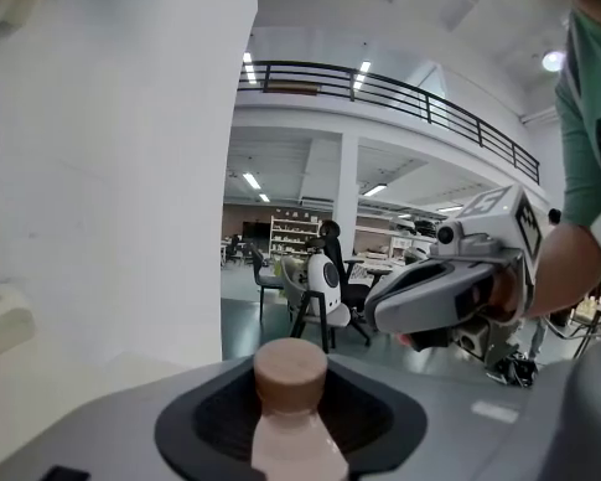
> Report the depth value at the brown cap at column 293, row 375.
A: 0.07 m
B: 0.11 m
A: 0.07 m
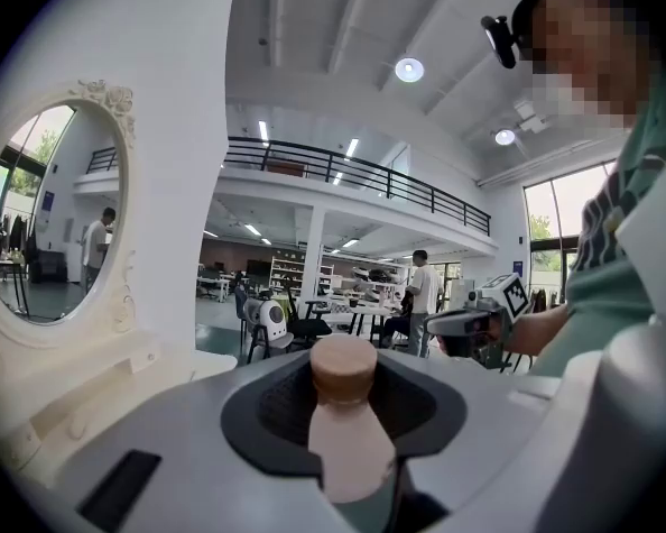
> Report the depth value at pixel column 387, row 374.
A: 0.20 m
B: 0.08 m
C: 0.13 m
B: 0.08 m
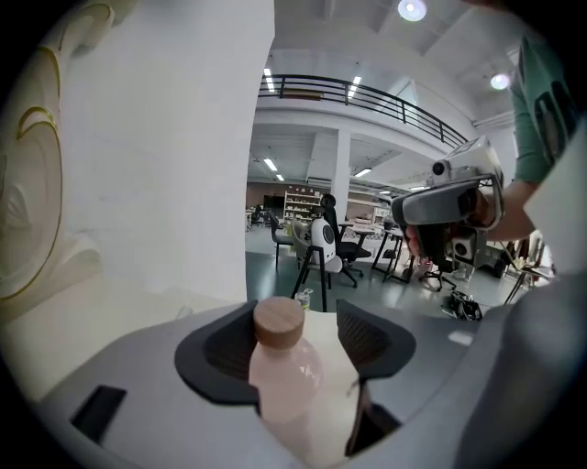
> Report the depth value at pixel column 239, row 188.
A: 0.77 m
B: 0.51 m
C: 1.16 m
B: 0.51 m
